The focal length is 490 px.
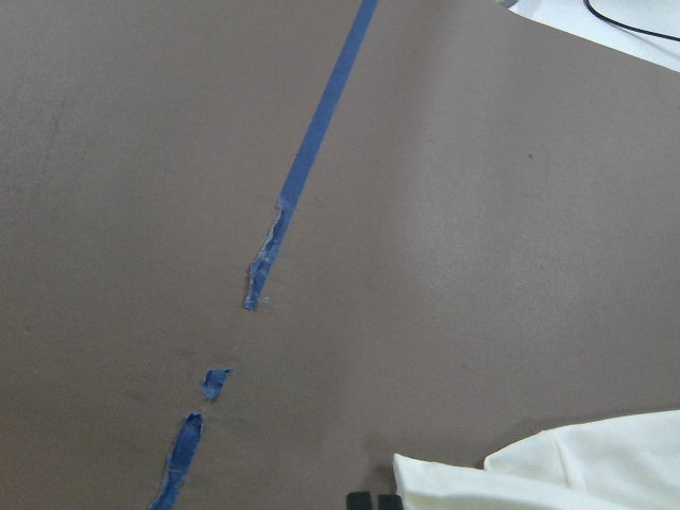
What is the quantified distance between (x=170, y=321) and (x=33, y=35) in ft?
0.612

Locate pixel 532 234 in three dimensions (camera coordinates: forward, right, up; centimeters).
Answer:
(26.6, 10.4, 1.3)

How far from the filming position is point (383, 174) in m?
0.268

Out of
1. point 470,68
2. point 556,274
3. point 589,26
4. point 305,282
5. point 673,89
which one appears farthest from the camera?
point 589,26

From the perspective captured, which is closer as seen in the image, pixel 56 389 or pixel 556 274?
pixel 56 389

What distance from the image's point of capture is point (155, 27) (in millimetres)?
288

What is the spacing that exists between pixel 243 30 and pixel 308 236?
0.467ft

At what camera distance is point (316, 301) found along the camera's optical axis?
0.232m

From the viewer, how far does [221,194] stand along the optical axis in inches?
9.76

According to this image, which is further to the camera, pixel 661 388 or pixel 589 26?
pixel 589 26

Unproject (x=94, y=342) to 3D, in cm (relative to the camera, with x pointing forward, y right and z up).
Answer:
(20.9, -10.4, -3.6)

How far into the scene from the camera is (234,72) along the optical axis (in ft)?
0.925

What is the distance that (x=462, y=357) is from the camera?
0.231m

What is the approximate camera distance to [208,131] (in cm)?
26.3

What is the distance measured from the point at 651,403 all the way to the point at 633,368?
0.017 meters

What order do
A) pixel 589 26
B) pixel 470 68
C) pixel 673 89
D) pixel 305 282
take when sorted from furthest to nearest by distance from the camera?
pixel 589 26 → pixel 673 89 → pixel 470 68 → pixel 305 282

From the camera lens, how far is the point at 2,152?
0.239m

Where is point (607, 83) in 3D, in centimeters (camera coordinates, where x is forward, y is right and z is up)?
(32.5, 17.6, 11.5)

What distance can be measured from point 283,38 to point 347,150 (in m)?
0.087

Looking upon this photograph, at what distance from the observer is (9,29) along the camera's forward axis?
0.271m

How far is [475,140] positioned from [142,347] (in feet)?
0.687

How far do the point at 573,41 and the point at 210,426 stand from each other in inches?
13.09

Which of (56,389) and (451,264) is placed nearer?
(56,389)
